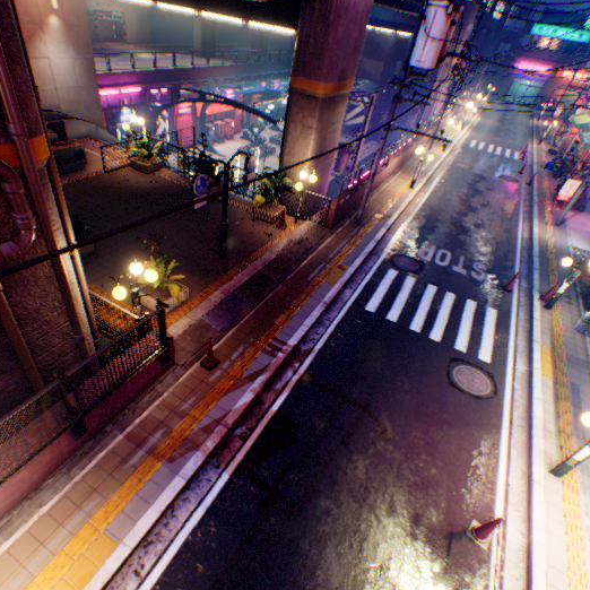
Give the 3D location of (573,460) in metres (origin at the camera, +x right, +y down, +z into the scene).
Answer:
(6.52, 3.92, 8.66)

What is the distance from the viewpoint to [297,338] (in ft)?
33.9

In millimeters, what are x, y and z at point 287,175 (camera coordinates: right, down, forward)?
(-370, -5140, 16190)

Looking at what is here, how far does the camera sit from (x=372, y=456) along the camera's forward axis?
8.02 metres

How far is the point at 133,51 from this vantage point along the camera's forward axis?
48.5m

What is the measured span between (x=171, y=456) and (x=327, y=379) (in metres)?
4.37

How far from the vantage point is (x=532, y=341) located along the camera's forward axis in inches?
478

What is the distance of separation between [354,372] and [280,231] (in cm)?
721

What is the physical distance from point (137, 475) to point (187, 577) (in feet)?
6.48

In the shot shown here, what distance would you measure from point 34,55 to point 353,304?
2225 centimetres

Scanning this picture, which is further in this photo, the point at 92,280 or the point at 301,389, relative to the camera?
the point at 92,280

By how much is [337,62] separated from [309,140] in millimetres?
2695

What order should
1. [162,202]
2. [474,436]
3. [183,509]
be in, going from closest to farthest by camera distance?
[183,509], [474,436], [162,202]

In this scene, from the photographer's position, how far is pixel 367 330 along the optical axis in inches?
452

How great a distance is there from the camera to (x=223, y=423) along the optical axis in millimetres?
7747

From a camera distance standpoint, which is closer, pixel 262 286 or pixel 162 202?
pixel 262 286

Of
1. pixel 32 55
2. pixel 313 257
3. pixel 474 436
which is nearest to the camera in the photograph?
pixel 474 436

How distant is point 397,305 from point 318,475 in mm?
7081

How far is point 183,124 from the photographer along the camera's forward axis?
37.6m

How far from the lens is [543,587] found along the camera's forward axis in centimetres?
635

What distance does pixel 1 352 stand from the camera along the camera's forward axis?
608 cm

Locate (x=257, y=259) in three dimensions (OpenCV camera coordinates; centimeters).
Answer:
(-138, -123, 1293)

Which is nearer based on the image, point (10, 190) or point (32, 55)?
point (10, 190)
